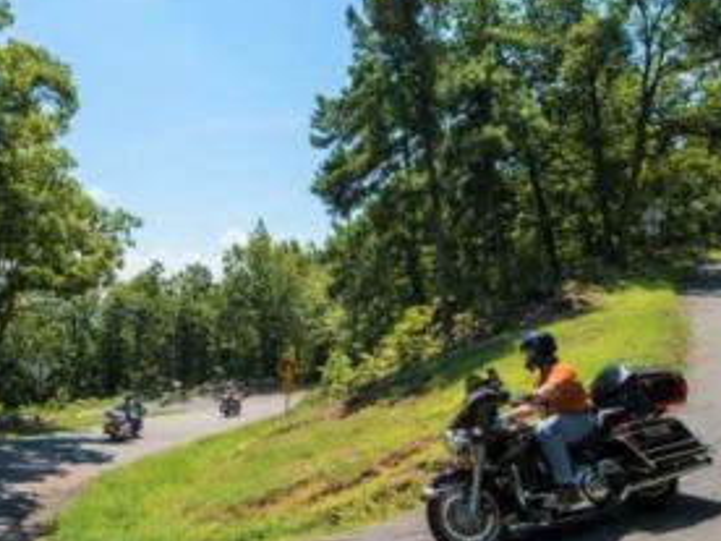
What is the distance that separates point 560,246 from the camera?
161ft

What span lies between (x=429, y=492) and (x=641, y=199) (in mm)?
47142

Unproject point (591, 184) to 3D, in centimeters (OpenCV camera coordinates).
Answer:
(1157, -438, 4182)

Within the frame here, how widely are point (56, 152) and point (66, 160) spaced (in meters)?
4.68

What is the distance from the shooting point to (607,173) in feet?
124

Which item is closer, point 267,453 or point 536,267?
point 267,453

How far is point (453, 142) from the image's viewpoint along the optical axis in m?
30.1

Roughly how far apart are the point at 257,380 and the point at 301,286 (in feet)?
43.1

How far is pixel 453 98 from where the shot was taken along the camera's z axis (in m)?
28.1

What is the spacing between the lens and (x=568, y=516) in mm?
7823

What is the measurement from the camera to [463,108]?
2992cm

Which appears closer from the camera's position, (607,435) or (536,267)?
(607,435)

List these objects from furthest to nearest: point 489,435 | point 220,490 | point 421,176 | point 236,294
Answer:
point 236,294 > point 421,176 > point 220,490 > point 489,435

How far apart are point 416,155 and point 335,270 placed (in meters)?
17.9

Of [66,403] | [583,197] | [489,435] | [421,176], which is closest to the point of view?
[489,435]

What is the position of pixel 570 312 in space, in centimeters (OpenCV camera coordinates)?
(589, 122, 2326)

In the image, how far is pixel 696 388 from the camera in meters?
12.2

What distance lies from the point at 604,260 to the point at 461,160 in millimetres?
8669

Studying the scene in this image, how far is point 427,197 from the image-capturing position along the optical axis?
34282 mm

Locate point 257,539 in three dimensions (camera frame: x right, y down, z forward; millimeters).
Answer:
(-1289, 3305, 9372)

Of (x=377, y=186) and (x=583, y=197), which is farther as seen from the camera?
(x=583, y=197)

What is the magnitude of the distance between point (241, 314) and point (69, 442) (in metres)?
50.3

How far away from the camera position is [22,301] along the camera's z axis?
3733cm
